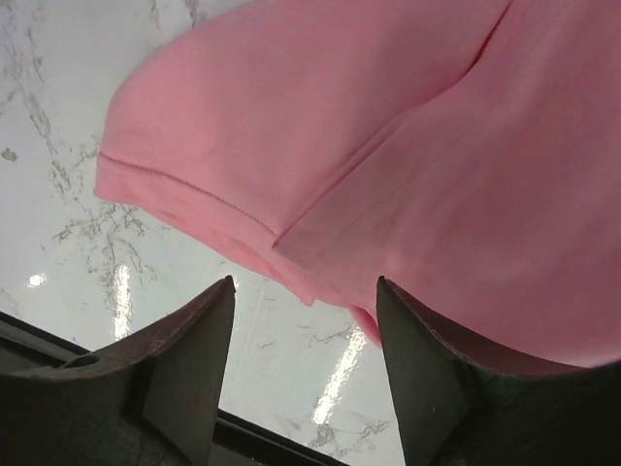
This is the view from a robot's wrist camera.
Judging by eye, the spot at <459, 39> is 0.125 m from the camera.
Looking at the spot at <242, 450> and the spot at <194, 25>, what sits nearer the lens is the spot at <194, 25>.
The spot at <47, 163> is at a depth of 0.218 m.
Between the spot at <194, 25> and the spot at <459, 39>, the distance is 0.111 m.
The spot at <81, 342> lies at a distance from the spot at <577, 320> of about 0.310 m.
